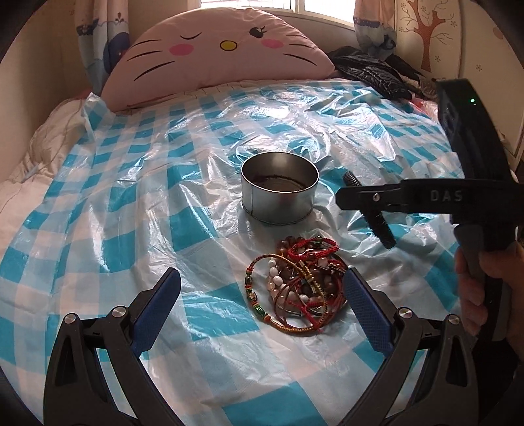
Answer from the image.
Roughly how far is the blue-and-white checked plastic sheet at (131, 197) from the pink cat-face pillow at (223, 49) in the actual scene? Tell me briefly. roughly 73.7 centimetres
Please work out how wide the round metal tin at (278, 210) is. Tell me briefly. About 8.8 centimetres.
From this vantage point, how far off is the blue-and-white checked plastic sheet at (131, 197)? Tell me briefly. Estimated at 26.7 centimetres.
